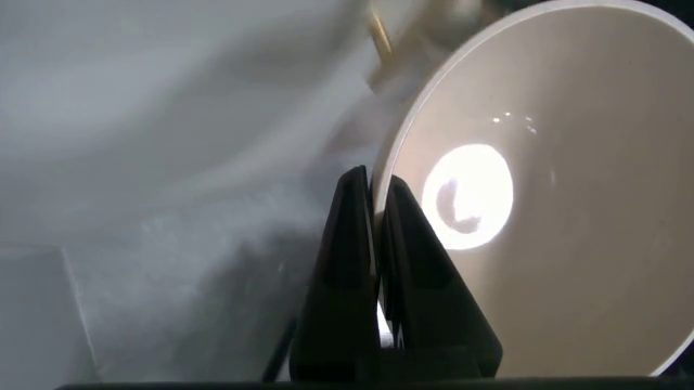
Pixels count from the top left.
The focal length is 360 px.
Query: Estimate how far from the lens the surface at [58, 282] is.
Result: 57.6 cm
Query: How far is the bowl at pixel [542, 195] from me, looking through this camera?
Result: 18.4 cm
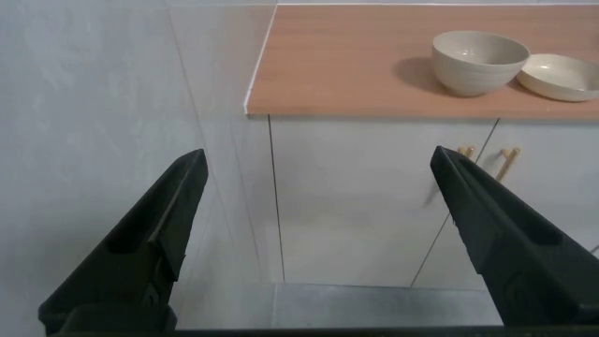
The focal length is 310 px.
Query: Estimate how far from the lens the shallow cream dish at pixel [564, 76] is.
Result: 54.0 cm
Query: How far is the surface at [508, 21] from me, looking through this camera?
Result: 79.4 cm
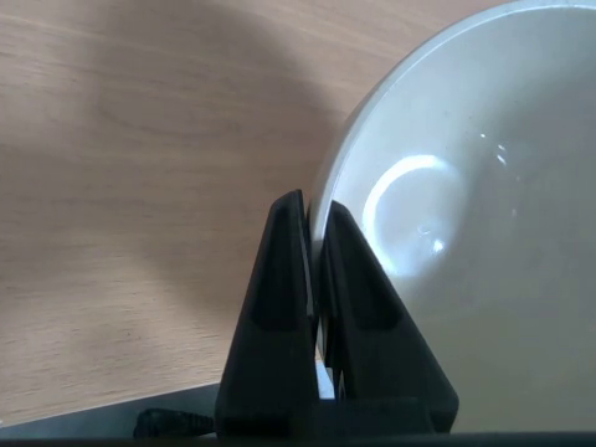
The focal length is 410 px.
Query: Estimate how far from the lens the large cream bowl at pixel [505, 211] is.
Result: 19.1 cm
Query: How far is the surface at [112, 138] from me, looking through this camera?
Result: 13.7 cm
